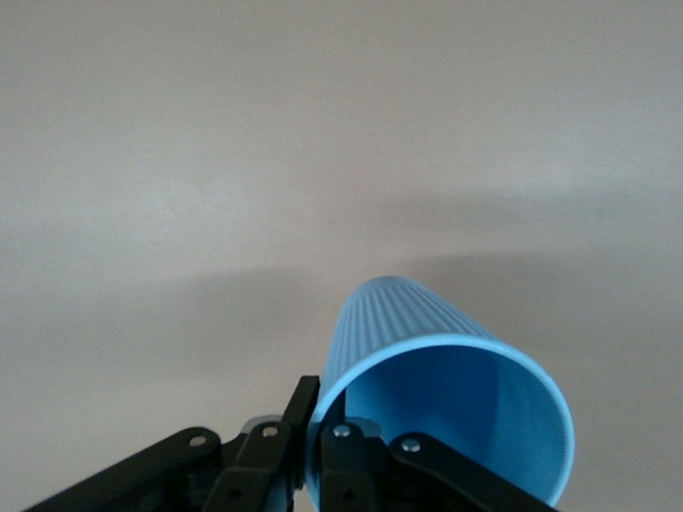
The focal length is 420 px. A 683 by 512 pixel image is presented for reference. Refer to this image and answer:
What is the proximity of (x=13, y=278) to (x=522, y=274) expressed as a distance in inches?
16.69

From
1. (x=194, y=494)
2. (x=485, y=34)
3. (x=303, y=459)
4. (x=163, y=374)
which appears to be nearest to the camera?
(x=194, y=494)

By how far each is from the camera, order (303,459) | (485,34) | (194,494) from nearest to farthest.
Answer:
(194,494) → (303,459) → (485,34)

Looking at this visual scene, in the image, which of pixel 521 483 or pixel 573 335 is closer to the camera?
pixel 521 483

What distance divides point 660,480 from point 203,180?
482 millimetres

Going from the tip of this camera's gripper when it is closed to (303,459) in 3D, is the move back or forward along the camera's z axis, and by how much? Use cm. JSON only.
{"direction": "back", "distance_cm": 3.4}

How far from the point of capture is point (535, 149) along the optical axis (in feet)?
1.109

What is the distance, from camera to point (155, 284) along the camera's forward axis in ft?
1.122

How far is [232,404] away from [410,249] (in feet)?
0.664

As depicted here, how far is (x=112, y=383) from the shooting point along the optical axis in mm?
350

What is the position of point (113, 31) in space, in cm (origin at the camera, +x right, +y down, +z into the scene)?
(-18.0, -17.9, 31.9)

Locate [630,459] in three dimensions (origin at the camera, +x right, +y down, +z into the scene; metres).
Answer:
(0.258, 0.180, 0.371)

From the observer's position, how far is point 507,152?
338 millimetres

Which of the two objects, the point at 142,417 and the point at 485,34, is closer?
the point at 485,34

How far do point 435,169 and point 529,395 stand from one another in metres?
0.224

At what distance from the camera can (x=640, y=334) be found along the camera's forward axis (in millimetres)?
358

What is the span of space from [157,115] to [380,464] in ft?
1.043

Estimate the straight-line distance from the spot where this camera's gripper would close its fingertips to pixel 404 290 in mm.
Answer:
86

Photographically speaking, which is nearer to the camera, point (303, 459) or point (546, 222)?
point (303, 459)

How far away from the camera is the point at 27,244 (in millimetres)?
335

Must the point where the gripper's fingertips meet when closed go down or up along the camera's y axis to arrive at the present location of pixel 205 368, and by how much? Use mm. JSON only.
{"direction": "down", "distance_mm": 30}

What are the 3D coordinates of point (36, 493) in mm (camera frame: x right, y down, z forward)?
(-269, 203, 359)

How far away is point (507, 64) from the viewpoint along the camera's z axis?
330 millimetres

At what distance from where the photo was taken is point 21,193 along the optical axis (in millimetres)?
331

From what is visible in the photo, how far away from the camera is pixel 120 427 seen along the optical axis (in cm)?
35.5

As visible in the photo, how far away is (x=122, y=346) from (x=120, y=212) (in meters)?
0.112

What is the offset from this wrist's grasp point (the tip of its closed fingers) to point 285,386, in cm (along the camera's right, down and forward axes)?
(-4.1, 4.6, 19.0)
